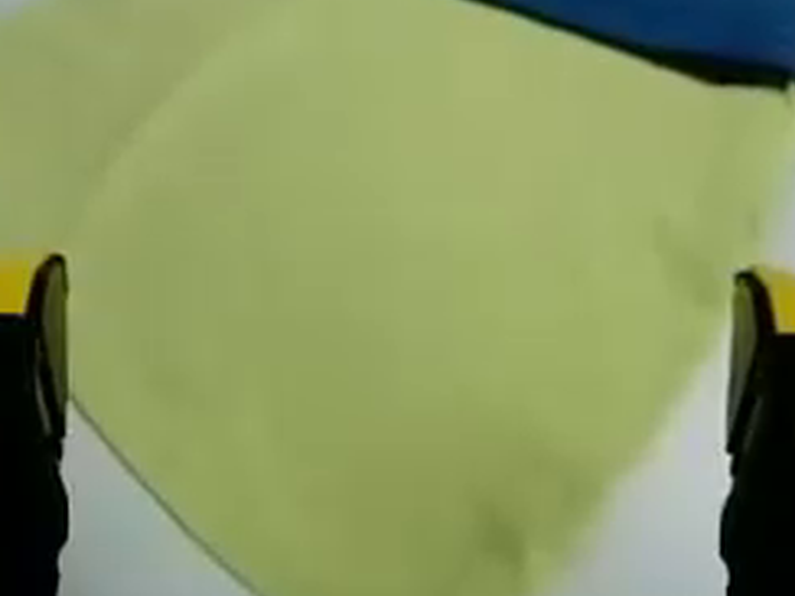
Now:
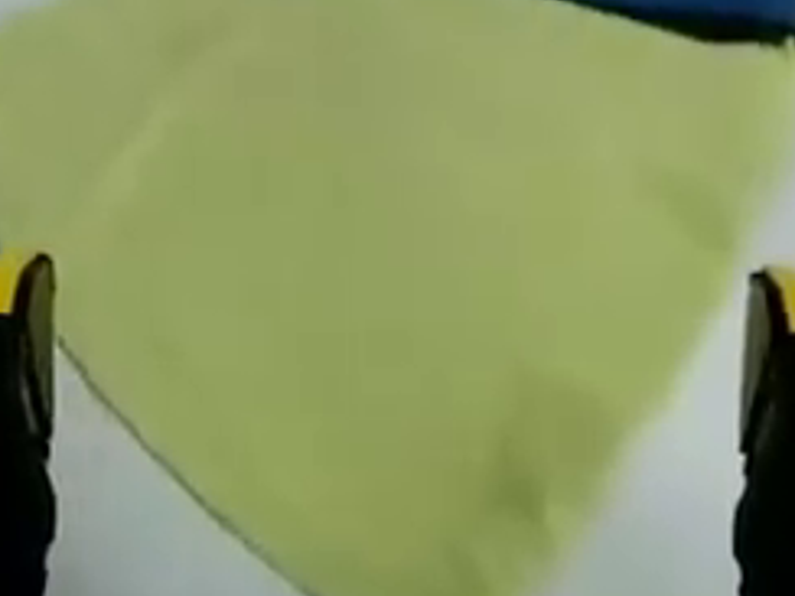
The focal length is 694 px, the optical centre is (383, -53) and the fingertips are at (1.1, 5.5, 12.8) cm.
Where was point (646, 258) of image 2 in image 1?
[635, 305]
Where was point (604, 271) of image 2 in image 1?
[594, 318]
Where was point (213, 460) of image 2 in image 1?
[201, 488]
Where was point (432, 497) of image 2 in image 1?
[415, 536]
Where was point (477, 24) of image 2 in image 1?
[475, 50]
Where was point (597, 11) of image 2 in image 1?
[600, 44]
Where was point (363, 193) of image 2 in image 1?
[354, 225]
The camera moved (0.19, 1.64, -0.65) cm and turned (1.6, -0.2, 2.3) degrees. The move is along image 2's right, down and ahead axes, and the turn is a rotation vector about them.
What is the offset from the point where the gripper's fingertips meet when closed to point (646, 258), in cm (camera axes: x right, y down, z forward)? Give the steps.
Same point in image 1: (635, 305)
Lens distortion: too large to triangulate
Estimated depth ~ 17.5 cm
Right of the camera ~ 7.6 cm
Down from the camera ~ 9.0 cm
From the fingertips = (right, down, depth) - fingertips = (7.6, 9.0, 17.5) - (1.1, 5.5, 12.8) = (6.5, 3.5, 4.7) cm
If I closed now, would that point be between the fingertips? no
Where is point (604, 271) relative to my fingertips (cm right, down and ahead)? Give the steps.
Same point in image 1: (594, 318)
Lens distortion: too large to triangulate
Estimated depth ~ 17.5 cm
Right of the camera ~ 6.3 cm
Down from the camera ~ 9.2 cm
From the fingertips = (right, down, depth) - fingertips = (6.3, 9.2, 17.5) - (1.1, 5.5, 12.8) = (5.2, 3.7, 4.7) cm
If I closed now, would that point be between the fingertips? no
